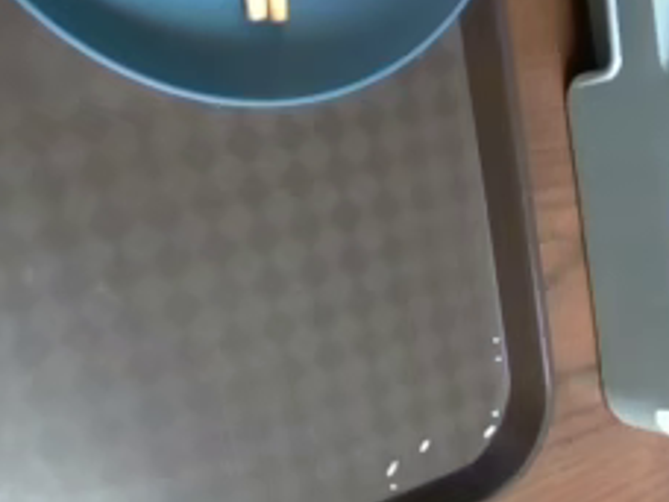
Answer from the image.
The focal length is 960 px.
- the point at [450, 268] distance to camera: 398mm
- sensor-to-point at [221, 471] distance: 364mm
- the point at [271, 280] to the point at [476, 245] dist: 93mm
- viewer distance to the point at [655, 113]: 376mm
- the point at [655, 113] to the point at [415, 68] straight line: 99mm
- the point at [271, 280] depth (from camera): 365mm
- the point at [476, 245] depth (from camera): 403mm
